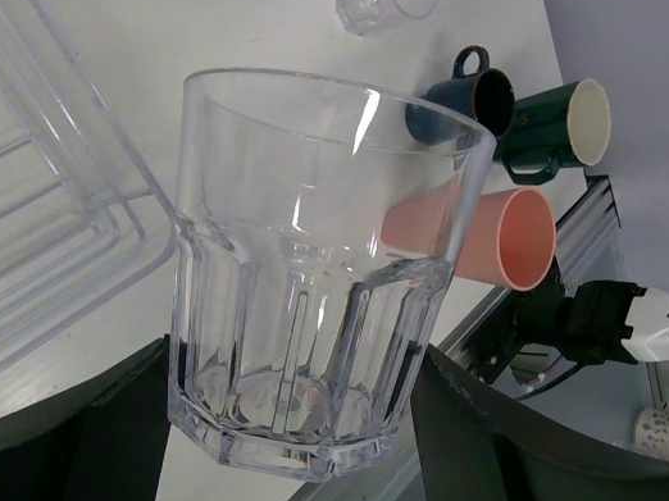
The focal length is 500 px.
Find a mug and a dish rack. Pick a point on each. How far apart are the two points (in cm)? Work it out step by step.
Mug: at (560, 128), depth ≈ 48.7 cm
Dish rack: at (39, 214), depth ≈ 32.1 cm
Difference across the image ≈ 43.3 cm
Depth difference = 48.7 - 32.1 = 16.6 cm
Distance = √(difference across the image² + depth difference²) = √(43.3² + 16.6²) = 46.4 cm
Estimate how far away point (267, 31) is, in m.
0.404
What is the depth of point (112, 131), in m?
0.342
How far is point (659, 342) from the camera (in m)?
0.467
